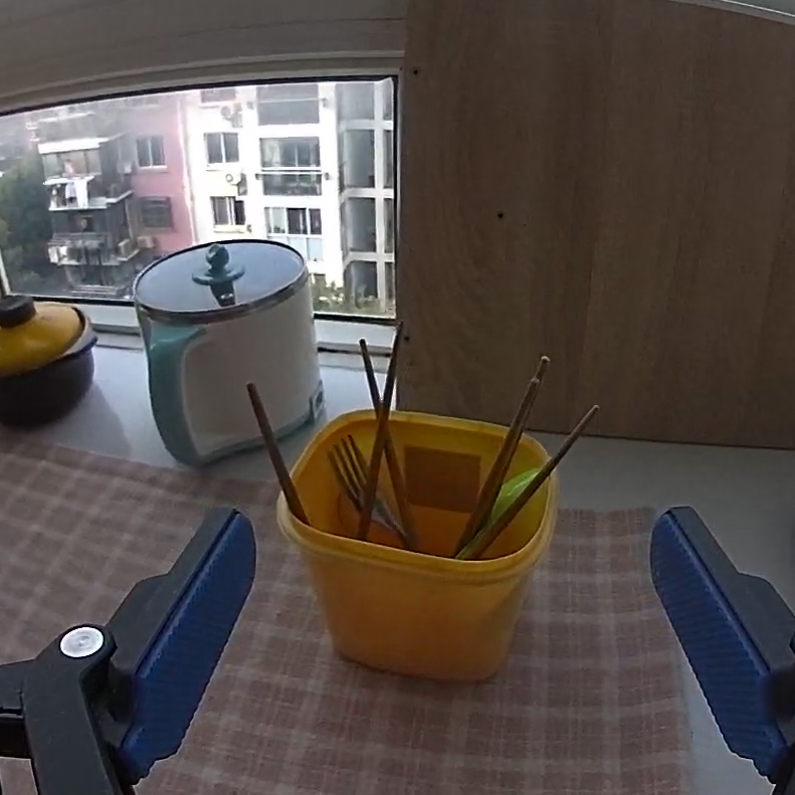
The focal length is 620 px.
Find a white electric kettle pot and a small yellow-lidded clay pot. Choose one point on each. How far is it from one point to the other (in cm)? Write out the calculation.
White electric kettle pot: at (227, 349), depth ≈ 49.0 cm
Small yellow-lidded clay pot: at (28, 360), depth ≈ 52.3 cm
Gap in the image plane ≈ 24.6 cm
Depth gap = 52.3 − 49.0 = 3.3 cm
Total distance = √(gap in the image plane² + depth gap²) = √(24.6² + 3.3²) = 24.8 cm
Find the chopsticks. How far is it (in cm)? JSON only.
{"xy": [501, 459], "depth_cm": 34.1}
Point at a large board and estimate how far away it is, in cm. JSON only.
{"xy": [675, 224], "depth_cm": 50.6}
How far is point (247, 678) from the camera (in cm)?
35.1
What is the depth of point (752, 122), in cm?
46.3
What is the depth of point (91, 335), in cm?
57.9
